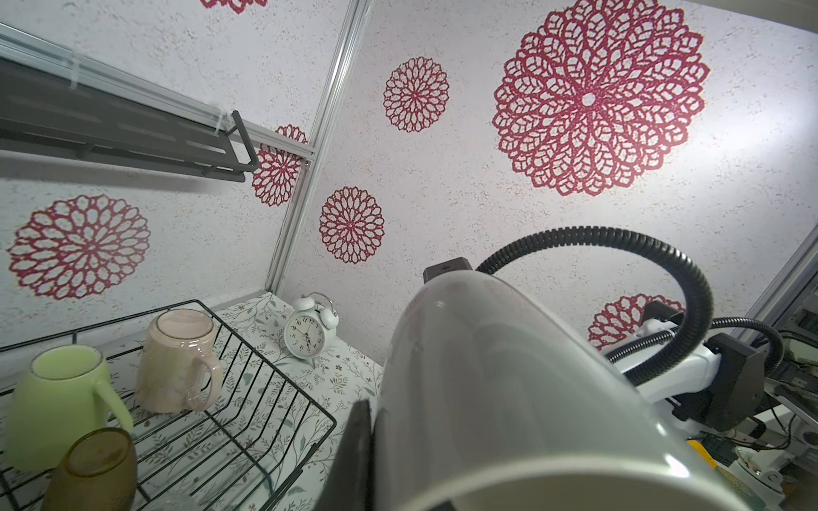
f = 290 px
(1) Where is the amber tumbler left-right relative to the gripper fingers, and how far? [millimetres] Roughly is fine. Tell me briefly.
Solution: Probably 273 millimetres to the left.
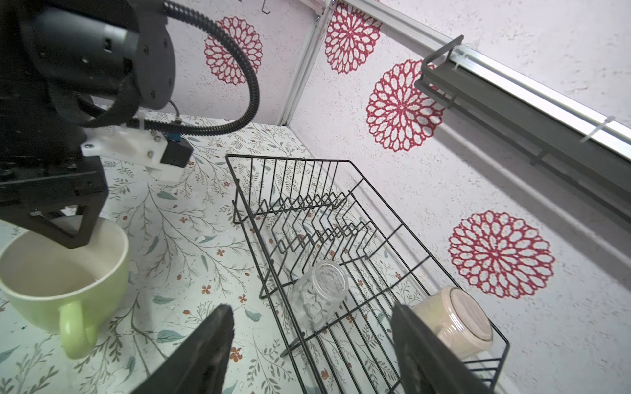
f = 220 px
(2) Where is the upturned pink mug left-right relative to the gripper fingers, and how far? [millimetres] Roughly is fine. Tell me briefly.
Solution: Probably 201 millimetres to the right.
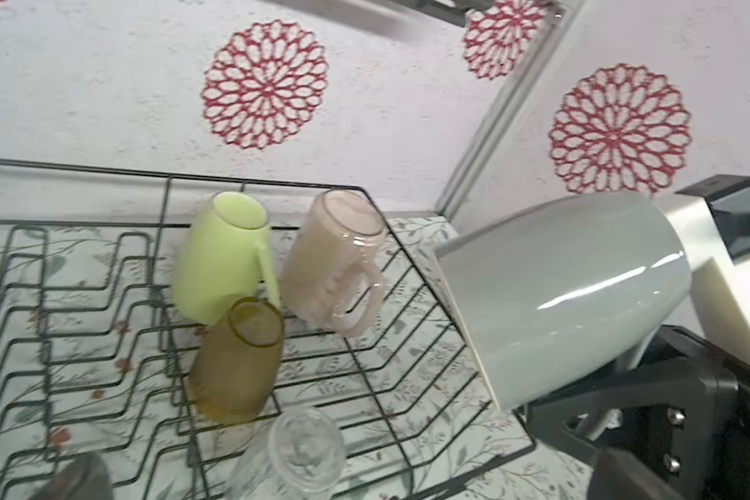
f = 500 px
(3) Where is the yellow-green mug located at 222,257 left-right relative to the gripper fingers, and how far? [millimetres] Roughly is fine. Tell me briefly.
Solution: Probably 118 millimetres to the left.
